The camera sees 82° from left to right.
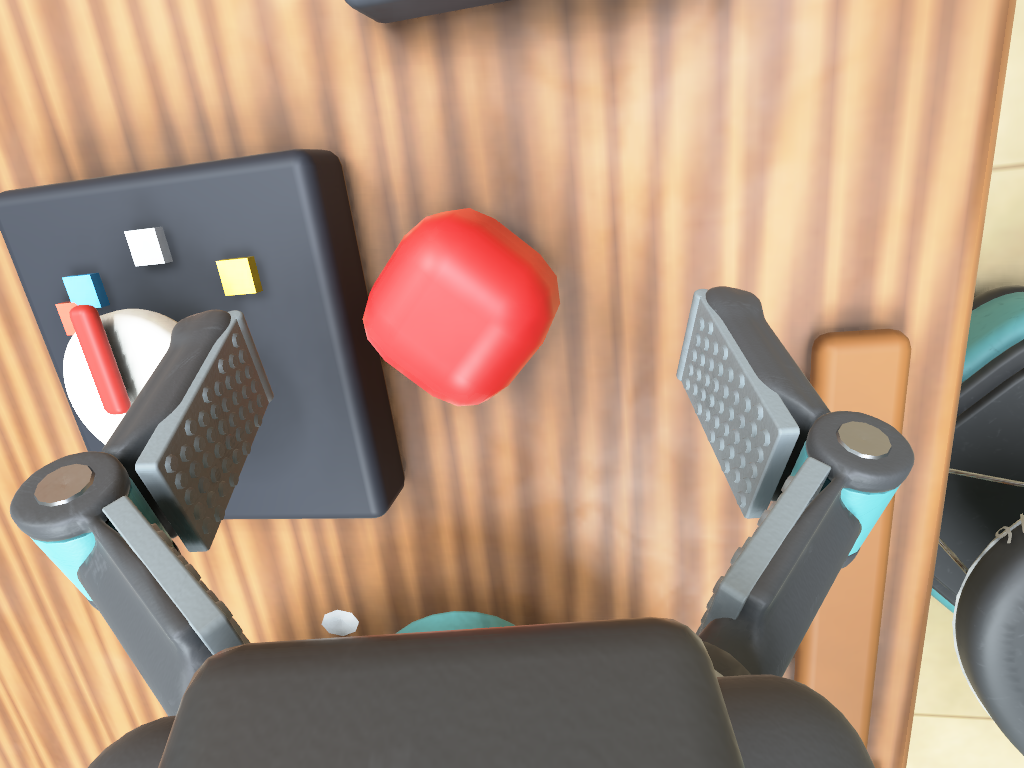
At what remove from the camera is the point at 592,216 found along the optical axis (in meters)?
0.21

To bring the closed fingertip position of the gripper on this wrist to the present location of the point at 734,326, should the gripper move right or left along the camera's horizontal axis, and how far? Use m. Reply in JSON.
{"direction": "right", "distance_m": 0.052}

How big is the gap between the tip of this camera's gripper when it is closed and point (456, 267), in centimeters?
4.2

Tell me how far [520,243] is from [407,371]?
0.181 feet

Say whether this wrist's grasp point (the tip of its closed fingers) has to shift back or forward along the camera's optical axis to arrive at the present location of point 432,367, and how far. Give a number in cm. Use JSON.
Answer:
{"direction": "forward", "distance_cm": 4.5}

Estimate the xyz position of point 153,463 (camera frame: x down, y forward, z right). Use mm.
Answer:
(12, 93, -56)

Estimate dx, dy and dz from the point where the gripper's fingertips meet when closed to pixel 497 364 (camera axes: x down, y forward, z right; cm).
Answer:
(0.4, 4.4, 0.4)

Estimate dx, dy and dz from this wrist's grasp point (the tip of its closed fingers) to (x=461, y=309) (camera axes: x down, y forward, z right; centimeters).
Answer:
(-1.2, 3.6, -0.6)

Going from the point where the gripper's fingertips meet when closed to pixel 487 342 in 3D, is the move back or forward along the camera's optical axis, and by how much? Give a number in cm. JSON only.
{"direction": "forward", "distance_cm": 4.0}

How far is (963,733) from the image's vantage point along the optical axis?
1146mm

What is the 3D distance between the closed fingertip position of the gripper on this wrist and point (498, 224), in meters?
0.07

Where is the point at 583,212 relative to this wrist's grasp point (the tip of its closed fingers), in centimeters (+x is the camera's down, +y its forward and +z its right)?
(-5.1, 7.4, 3.4)

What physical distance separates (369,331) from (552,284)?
59 mm

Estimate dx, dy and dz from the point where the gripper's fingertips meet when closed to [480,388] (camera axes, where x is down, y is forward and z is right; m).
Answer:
(0.011, 0.049, -0.001)

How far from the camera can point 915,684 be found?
0.26 metres

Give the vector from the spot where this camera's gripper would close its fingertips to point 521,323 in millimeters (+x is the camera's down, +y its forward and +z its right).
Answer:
(-8, 38, 11)

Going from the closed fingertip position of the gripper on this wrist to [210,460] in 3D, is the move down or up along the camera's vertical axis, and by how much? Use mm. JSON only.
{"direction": "down", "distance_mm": 24}

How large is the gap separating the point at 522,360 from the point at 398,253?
0.05 meters

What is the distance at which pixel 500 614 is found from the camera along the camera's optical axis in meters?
0.28

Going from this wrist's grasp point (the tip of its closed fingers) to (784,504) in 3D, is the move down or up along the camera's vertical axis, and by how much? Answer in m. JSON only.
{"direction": "down", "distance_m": 0.027}
